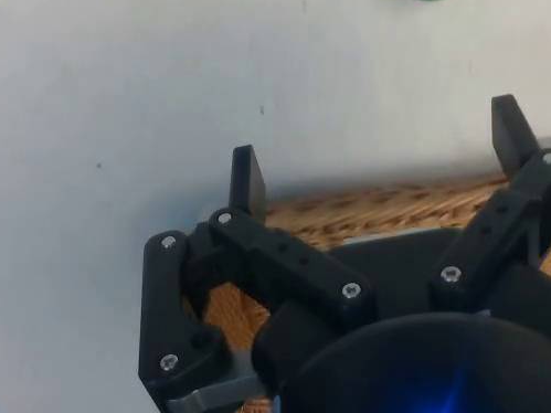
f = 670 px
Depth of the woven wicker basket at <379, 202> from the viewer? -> 40cm
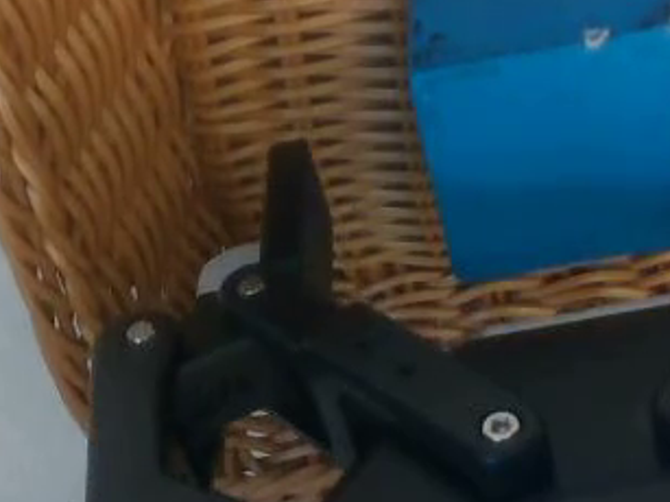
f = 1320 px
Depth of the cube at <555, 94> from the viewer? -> 23cm
